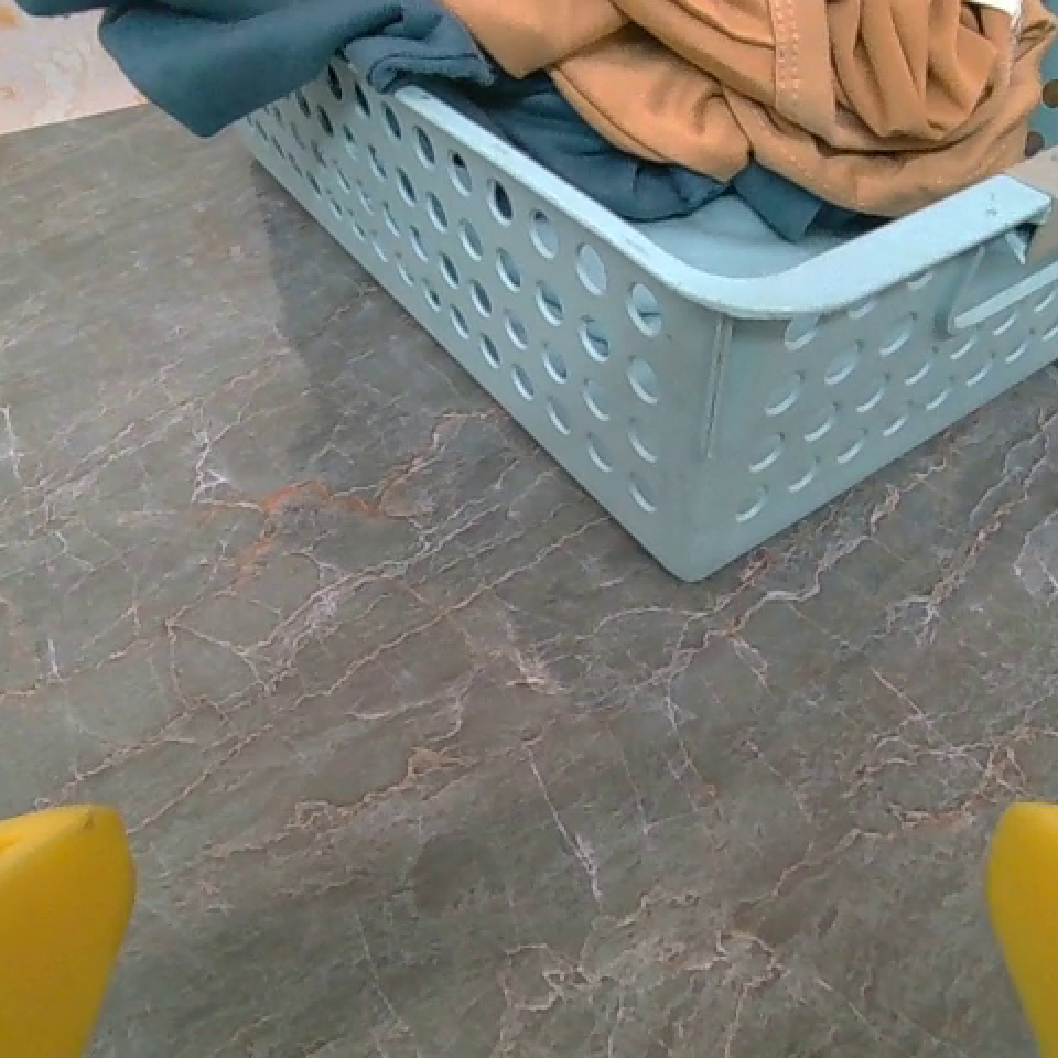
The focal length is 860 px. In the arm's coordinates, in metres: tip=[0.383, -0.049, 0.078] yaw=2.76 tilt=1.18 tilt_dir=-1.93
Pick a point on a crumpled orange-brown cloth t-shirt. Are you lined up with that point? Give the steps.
Crumpled orange-brown cloth t-shirt: at (790, 89)
Spot straight below the gripper: (585, 992)
Error right in the image ≈ 0.056 m
Error up in the image ≈ 0.177 m
Image right, in the arm's axes = (cos(yaw), sin(yaw)) = (cos(2.76), sin(2.76)) = (-0.928, 0.372)
Image up, in the arm's axes = (-sin(yaw), cos(yaw)) = (-0.372, -0.928)
Move = error right × image right + error up × image up = 0.056 × (-0.928, 0.372) + 0.177 × (-0.372, -0.928) = (-0.118, -0.143) m
Target = tip + move = (0.383, -0.049) + (-0.118, -0.143) = (0.265, -0.192) m
Distance to move = √((-0.118)² + (-0.143)²) = 0.185 m
Lined up (within 0.02 m)? 0.185 ≥ 0.02, so no
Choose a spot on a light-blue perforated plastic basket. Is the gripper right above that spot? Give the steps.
Light-blue perforated plastic basket: at (724, 419)
Spot straight below the gripper: (585, 992)
Error right in the image ≈ 0.029 m
Error up in the image ≈ 0.076 m
Image right, in the arm's axes = (cos(yaw), sin(yaw)) = (cos(2.76), sin(2.76)) = (-0.928, 0.372)
Image up, in the arm's axes = (-sin(yaw), cos(yaw)) = (-0.372, -0.928)
Move = error right × image right + error up × image up = 0.029 × (-0.928, 0.372) + 0.076 × (-0.372, -0.928) = (-0.055, -0.060) m
Target = tip + move = (0.383, -0.049) + (-0.055, -0.060) = (0.328, -0.109) m
Distance to move = √((-0.055)² + (-0.060)²) = 0.081 m
Lined up (within 0.02 m)? 0.081 ≥ 0.02, so no
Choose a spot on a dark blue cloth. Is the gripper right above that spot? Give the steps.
Dark blue cloth: at (261, 56)
Spot straight below the gripper: (585, 992)
Error right in the image ≈ -0.062 m
Error up in the image ≈ 0.163 m
Image right, in the arm's axes = (cos(yaw), sin(yaw)) = (cos(2.76), sin(2.76)) = (-0.928, 0.372)
Image up, in the arm's axes = (-sin(yaw), cos(yaw)) = (-0.372, -0.928)
Move = error right × image right + error up × image up = -0.062 × (-0.928, 0.372) + 0.163 × (-0.372, -0.928) = (-0.003, -0.174) m
Target = tip + move = (0.383, -0.049) + (-0.003, -0.174) = (0.380, -0.223) m
Distance to move = √((-0.003)² + (-0.174)²) = 0.174 m
Lined up (within 0.02 m)? 0.174 ≥ 0.02, so no
